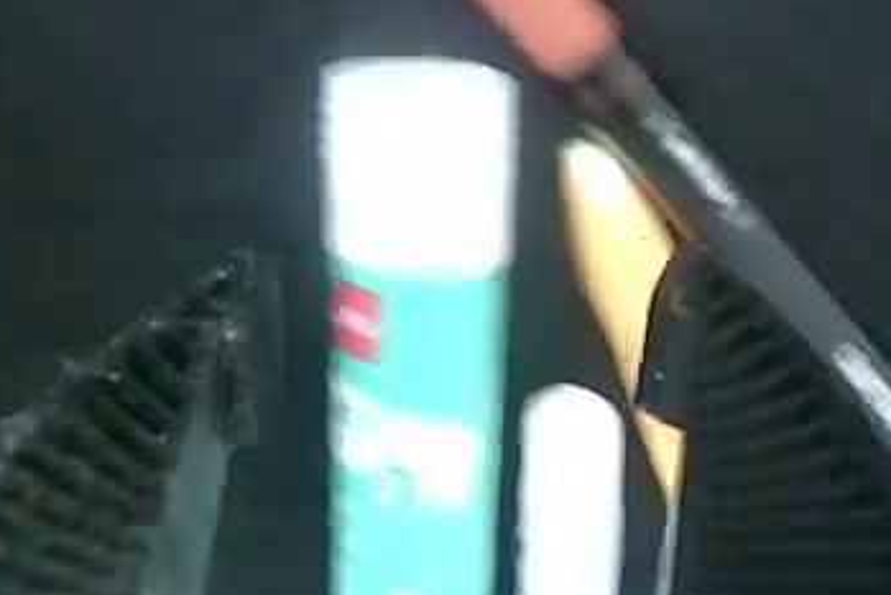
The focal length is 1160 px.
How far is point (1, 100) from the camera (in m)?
0.142
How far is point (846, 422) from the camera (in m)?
0.101
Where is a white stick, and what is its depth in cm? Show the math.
Location: (565, 570)
Edge pixels: (517, 576), (622, 579)
Apparent size = √((622 - 517)² + (579 - 576)²) = 105 px
True size ≈ 1.5 cm
Distance from the camera = focal length × true size / apparent size = 1160 × 1.5 / 105 = 16.6 cm
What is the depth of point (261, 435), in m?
0.156
